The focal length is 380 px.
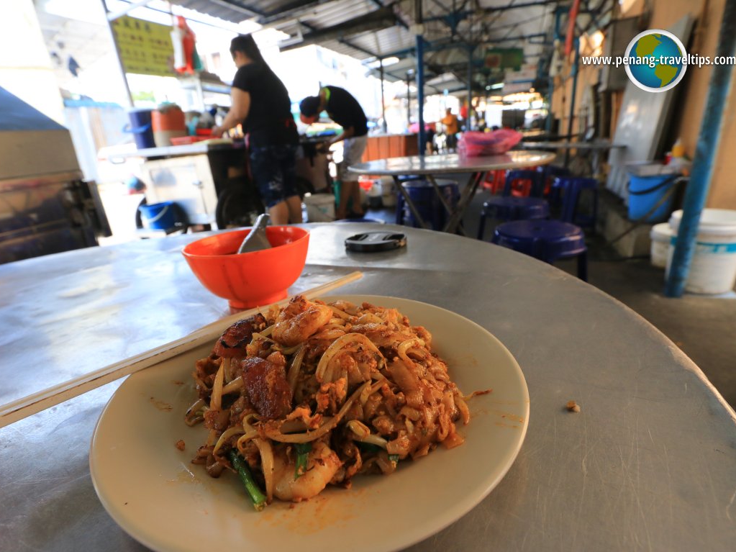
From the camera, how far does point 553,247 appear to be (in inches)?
99.1

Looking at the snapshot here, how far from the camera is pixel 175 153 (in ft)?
15.7

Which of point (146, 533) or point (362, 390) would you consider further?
point (362, 390)

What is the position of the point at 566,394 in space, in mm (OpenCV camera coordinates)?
(355, 213, 698)

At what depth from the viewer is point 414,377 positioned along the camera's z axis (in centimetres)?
58

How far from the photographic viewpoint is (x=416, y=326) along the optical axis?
76 cm

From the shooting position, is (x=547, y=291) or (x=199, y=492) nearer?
(x=199, y=492)

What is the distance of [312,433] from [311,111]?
584 cm

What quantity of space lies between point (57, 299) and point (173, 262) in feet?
1.41

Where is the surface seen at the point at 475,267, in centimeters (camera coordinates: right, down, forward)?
(38, -3, 135)

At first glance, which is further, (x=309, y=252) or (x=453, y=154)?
(x=453, y=154)

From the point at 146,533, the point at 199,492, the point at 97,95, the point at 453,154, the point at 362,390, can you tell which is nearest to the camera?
the point at 146,533

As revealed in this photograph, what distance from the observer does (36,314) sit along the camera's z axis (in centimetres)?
124

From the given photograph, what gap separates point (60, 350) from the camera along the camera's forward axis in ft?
3.26

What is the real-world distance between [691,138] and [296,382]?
571 centimetres

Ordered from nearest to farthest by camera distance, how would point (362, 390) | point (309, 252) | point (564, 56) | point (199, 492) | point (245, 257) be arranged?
point (199, 492) < point (362, 390) < point (245, 257) < point (309, 252) < point (564, 56)

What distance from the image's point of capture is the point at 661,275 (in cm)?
388

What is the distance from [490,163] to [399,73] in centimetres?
1587

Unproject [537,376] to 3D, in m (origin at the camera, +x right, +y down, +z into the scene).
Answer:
(0.33, 0.20, 0.75)

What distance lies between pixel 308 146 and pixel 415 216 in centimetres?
369

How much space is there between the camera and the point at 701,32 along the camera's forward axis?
4.16 meters

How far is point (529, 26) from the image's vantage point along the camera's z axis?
47.7 feet

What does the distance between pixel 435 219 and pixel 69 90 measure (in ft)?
29.2
